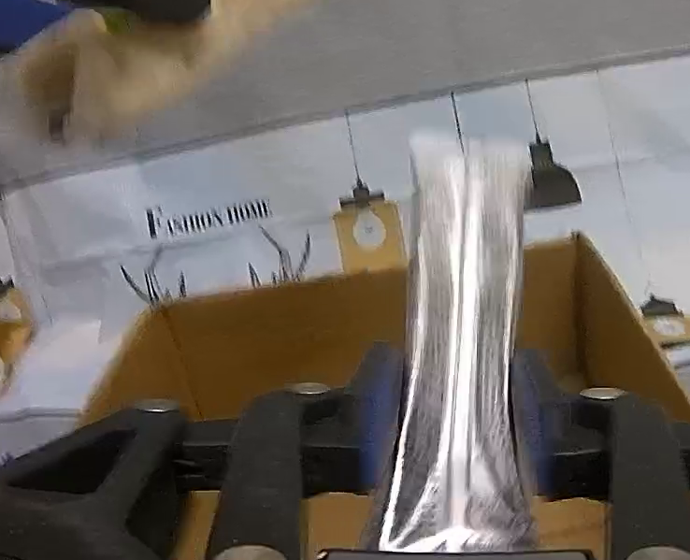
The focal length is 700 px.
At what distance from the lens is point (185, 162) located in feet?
2.188

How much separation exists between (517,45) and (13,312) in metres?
0.568

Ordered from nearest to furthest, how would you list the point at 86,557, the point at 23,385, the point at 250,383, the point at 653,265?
the point at 86,557 < the point at 250,383 < the point at 653,265 < the point at 23,385

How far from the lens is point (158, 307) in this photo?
0.441 m

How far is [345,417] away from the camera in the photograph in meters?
0.104

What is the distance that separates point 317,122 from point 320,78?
40 mm

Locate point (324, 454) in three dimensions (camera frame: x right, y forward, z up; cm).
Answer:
(-0.3, 9.6, -2.4)

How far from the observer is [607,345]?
14.43 inches

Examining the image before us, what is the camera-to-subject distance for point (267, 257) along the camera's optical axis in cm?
66.8

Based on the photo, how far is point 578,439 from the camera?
0.095 m

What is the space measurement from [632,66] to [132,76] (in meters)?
0.546

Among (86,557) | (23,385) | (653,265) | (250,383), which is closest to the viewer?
(86,557)

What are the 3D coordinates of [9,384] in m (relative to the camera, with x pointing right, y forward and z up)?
(-0.329, 0.625, -0.108)

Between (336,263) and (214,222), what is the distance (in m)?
0.127

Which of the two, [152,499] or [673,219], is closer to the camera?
[152,499]

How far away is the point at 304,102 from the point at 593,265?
1.164 ft

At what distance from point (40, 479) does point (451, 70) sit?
0.589 meters

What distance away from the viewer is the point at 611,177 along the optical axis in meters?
0.590

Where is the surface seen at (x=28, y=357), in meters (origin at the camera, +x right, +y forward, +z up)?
(-0.322, 0.657, -0.084)

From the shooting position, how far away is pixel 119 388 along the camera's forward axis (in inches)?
15.06

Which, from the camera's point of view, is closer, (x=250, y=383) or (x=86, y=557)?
(x=86, y=557)

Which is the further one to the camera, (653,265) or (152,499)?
(653,265)

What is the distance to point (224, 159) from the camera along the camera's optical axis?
0.660 meters
